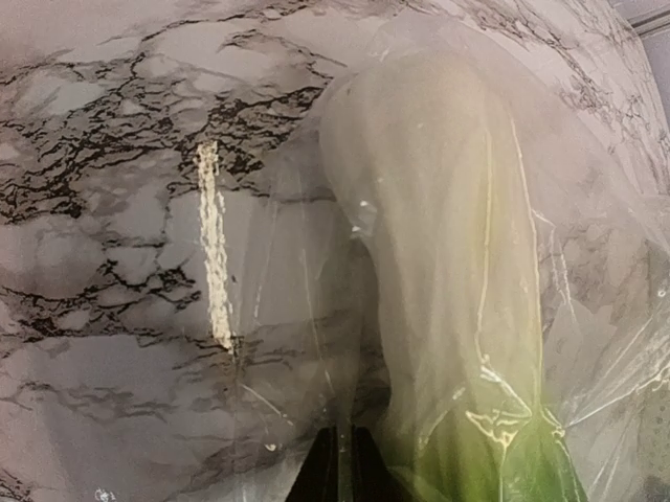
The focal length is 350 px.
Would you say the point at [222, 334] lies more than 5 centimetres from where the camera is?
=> Yes.
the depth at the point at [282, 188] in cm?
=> I'd estimate 10.5 centimetres.
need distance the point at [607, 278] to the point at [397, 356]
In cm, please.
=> Looks like 20.0 centimetres.
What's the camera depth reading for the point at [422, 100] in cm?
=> That's 13.2 centimetres.
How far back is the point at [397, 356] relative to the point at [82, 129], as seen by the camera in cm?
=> Around 4.1 centimetres, I think.
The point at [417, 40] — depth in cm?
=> Roughly 13.4 centimetres.
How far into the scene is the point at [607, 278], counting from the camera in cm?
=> Somewhere near 21.0 centimetres.
